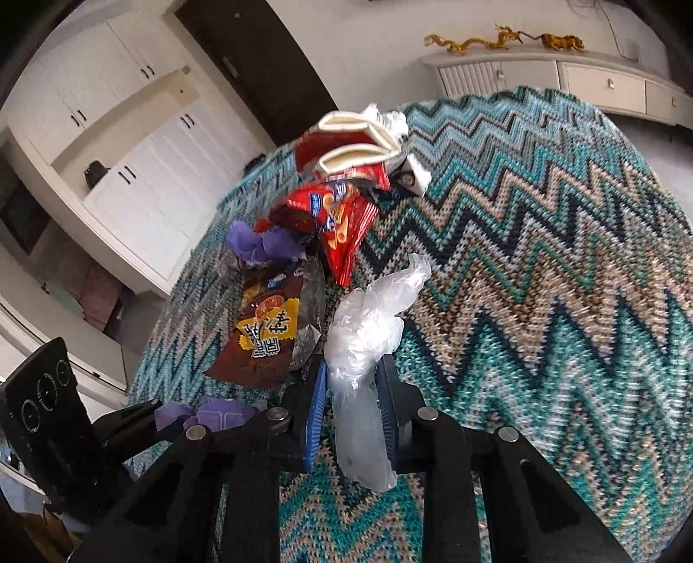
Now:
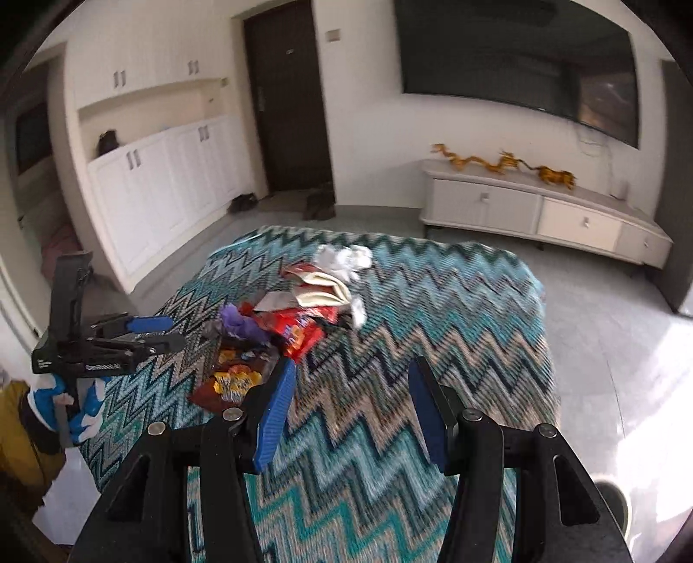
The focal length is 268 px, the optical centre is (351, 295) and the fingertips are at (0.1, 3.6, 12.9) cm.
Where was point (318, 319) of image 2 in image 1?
[361, 187]
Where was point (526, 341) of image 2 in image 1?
[640, 172]
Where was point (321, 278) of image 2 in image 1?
[345, 121]
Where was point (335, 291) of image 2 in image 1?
[372, 136]
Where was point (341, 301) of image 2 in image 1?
[386, 153]
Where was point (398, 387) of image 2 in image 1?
[520, 252]
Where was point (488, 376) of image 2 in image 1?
[625, 217]
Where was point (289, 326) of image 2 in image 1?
[317, 197]
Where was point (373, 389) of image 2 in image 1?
[484, 266]
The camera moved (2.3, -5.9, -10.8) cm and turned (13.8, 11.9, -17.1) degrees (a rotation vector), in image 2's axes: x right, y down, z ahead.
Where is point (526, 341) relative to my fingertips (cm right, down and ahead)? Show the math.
Match in image 1: (640, 172)
Lens distortion: too large to triangulate
Depth ≈ 28.2 cm
Right of the camera ≈ 22.1 cm
Down from the camera ≈ 5.9 cm
From the fingertips = (right, down, depth) − fingertips = (22.1, 5.9, 28.2) − (0.1, 3.6, 12.9) = (22.0, 2.3, 15.3) cm
Between the fingers? no
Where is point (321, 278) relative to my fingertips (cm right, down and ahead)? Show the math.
Match in image 1: (345, 121)
Lens distortion: too large to triangulate
Depth ≈ 28.2 cm
Right of the camera = (x − centre x) × depth ÷ focal length = (321 − 351) × 28.2 ÷ 268 = -3.2 cm
Down from the camera = (y − centre y) × depth ÷ focal length = (278 − 295) × 28.2 ÷ 268 = -1.8 cm
From the fingertips = (right, down, depth) − fingertips = (-3.2, -1.8, 28.2) − (0.1, 3.6, 12.9) = (-3.3, -5.4, 15.3) cm
Between the fingers? no
